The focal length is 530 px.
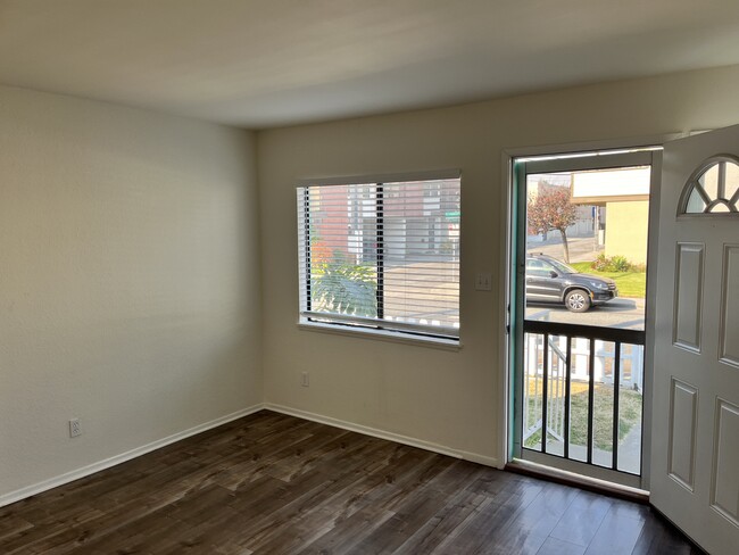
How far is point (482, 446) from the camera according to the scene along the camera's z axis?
359 cm

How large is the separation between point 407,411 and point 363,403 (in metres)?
0.40

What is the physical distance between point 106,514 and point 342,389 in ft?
6.06

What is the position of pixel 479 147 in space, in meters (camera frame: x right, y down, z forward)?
(0.71, -0.84, 3.46)

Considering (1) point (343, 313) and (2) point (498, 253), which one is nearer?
(2) point (498, 253)

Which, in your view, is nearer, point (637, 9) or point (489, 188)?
point (637, 9)

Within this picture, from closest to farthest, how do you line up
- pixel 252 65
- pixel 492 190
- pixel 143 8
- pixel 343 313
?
pixel 143 8 → pixel 252 65 → pixel 492 190 → pixel 343 313

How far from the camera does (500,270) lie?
11.2 ft

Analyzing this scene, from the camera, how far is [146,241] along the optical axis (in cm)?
373

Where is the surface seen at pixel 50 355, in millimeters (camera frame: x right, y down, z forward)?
(-1940, 474, 3248)

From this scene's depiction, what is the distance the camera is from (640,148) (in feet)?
9.71

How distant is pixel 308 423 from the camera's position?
4.37 m

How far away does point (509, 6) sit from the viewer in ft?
6.34

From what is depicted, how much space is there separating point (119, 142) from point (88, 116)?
24 centimetres

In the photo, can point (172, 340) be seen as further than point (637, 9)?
Yes

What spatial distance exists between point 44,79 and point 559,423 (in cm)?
366

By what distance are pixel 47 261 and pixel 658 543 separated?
3.70m

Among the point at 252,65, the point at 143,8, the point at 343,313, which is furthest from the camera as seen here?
the point at 343,313

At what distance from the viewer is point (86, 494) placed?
10.5 ft

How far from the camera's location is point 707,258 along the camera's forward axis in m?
2.53

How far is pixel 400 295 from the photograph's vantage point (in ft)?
13.0

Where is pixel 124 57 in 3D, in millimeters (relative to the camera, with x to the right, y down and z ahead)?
(-1147, -1030, 2500)

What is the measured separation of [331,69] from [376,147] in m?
1.22
